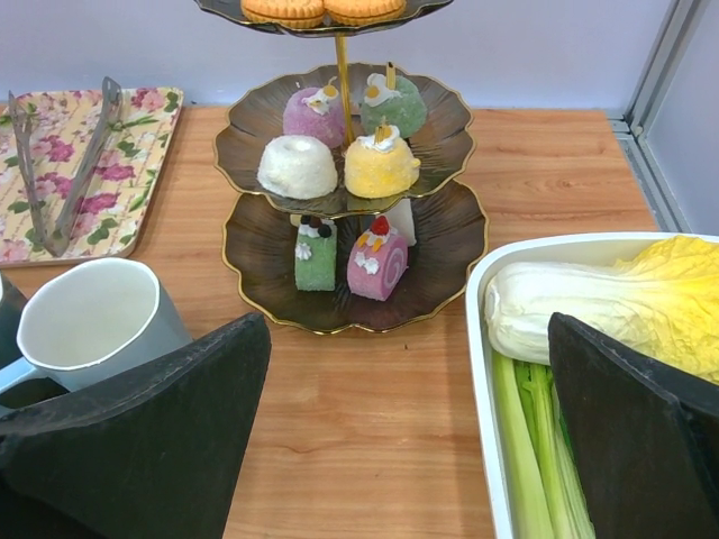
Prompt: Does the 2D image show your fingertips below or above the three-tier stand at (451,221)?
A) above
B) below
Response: B)

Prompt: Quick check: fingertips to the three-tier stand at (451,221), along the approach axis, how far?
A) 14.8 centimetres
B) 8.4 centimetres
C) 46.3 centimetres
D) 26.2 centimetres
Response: D)

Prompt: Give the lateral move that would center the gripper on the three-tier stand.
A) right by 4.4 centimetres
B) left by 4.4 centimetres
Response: A)

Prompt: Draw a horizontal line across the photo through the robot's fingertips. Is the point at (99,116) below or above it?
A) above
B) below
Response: A)

